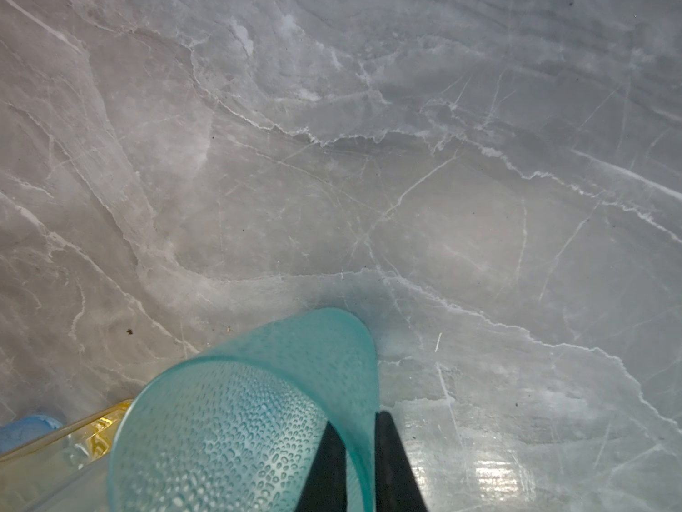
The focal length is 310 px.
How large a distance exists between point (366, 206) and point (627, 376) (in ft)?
0.575

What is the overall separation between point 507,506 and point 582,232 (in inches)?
6.29

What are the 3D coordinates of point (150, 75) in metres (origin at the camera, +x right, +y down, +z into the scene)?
(-0.129, -0.116, 0.219)

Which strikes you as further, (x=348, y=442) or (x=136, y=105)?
(x=136, y=105)

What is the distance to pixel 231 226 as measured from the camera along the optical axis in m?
0.212

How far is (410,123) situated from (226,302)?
0.162 metres

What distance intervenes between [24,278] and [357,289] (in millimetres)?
257

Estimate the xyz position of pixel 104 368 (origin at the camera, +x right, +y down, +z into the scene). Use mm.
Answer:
(-172, 77, 240)

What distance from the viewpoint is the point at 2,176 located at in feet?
0.828

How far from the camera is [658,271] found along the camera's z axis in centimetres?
15.5

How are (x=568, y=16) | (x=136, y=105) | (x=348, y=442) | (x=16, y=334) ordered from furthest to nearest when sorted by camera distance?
(x=16, y=334) > (x=136, y=105) > (x=568, y=16) > (x=348, y=442)

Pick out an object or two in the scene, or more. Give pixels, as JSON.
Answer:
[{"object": "teal glass", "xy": [246, 438]}]

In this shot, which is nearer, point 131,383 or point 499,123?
point 499,123

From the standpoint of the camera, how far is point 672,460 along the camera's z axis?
0.519 feet

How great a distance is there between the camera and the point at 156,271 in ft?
0.742

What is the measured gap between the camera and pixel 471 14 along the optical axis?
0.170 metres

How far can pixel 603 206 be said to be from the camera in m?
0.160

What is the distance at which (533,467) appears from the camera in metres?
0.175
